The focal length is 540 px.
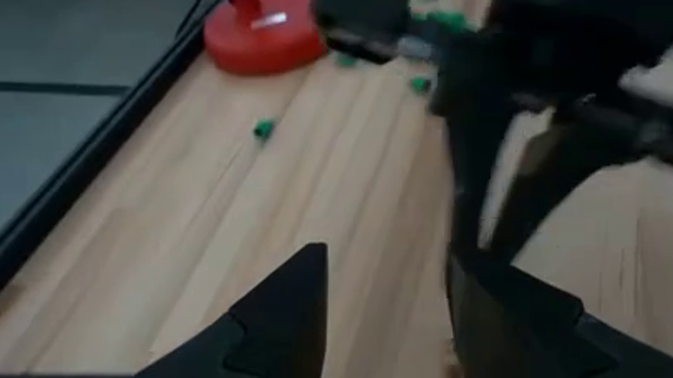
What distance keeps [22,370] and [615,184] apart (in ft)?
1.203

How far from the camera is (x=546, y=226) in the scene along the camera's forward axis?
0.309 m

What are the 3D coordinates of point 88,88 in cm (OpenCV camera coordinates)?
(-104.1, -42.2, 226.0)

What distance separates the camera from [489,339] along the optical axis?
0.084 metres

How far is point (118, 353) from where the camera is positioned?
31.0 centimetres

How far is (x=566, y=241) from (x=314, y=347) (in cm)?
25.1

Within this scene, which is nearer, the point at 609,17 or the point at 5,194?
the point at 609,17

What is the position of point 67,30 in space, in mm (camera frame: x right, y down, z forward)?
(-1371, -806, 2728)

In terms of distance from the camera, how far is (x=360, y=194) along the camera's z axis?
0.358m

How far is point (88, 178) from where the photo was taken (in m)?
0.425

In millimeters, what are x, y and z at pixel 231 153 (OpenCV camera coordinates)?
(-81, -28, 418)

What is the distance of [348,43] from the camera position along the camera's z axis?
0.702ft

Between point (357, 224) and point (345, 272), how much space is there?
1.44 inches

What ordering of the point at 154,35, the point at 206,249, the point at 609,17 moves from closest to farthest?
the point at 609,17 → the point at 206,249 → the point at 154,35

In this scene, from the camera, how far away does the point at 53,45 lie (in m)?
2.632

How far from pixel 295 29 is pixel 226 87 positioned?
82 millimetres

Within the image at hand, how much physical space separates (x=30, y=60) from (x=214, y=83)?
2.543 metres

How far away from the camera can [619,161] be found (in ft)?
0.604

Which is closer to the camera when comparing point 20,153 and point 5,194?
point 5,194

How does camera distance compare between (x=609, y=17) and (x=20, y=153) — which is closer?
(x=609, y=17)

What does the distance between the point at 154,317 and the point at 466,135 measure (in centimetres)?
22.4

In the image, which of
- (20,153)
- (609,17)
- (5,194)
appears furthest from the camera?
(20,153)

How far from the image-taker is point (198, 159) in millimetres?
420
